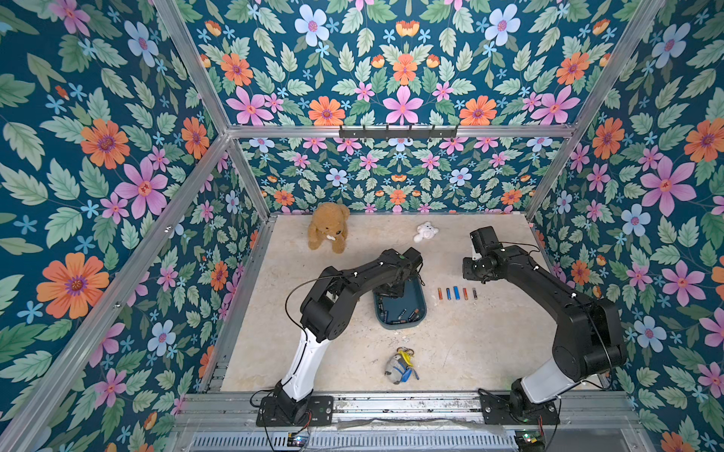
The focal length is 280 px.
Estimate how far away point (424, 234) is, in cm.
111.7
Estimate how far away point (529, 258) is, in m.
0.622
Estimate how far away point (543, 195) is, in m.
1.162
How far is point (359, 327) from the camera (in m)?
0.908
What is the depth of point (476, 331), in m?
0.902
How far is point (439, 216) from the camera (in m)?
1.230
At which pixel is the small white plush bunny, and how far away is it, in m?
(425, 230), 1.127 m
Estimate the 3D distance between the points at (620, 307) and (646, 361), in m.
0.146
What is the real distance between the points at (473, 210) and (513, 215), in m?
0.170
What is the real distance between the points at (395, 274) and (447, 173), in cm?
58.8
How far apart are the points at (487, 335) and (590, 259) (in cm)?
43.0
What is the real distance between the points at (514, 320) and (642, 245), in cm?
40.5
